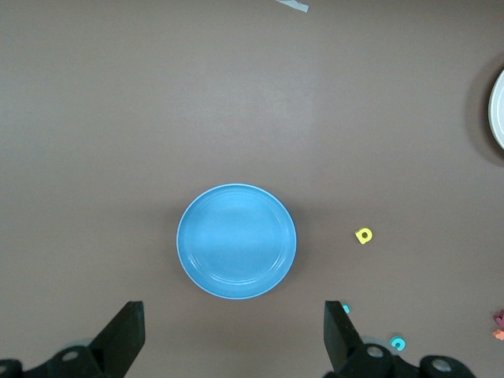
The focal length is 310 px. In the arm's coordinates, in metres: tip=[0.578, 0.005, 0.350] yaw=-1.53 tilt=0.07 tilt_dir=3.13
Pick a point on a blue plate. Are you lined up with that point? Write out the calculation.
Blue plate: at (237, 231)
Where the gripper would land: (249, 195)
Offset right in the picture ≈ -0.023 m
Offset up in the picture ≈ -0.063 m
Picture right, in the arm's axes = (cos(yaw), sin(yaw)) = (cos(-1.53), sin(-1.53)) = (0.041, -0.999)
Picture up, in the arm's axes = (-sin(yaw), cos(yaw)) = (0.999, 0.041)
Move = offset right × picture right + offset up × picture up = -0.023 × (0.041, -0.999) + (-0.063) × (0.999, 0.041) = (-0.064, 0.020) m
Goal = tip + move = (0.578, 0.005) + (-0.064, 0.020) = (0.514, 0.025) m
Length of the move = √((-0.064)² + 0.020²) = 0.067 m
Lined up (within 0.02 m)? 0.067 ≥ 0.02, so no
